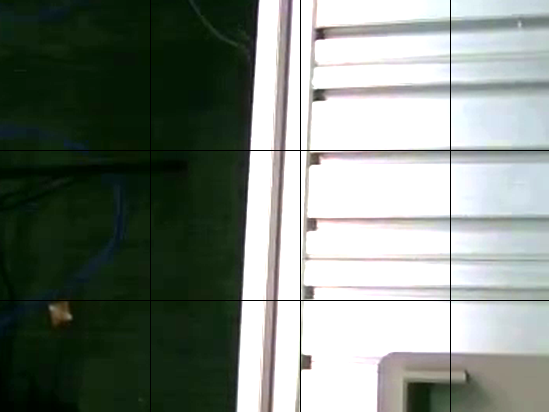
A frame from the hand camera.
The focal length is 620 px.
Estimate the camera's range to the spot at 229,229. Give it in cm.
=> 125.1 centimeters
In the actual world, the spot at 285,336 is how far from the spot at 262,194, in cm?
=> 8.4 centimeters
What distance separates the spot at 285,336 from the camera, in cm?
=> 34.5 centimeters
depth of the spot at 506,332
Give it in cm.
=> 31.3 centimeters
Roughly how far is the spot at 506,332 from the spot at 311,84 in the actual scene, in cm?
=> 18.2 centimeters
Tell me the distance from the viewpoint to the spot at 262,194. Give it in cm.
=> 36.5 centimeters
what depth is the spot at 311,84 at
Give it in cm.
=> 37.5 centimeters
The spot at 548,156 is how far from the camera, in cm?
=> 32.9 centimeters
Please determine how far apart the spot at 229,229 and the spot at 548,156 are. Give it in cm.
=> 95.6 centimeters
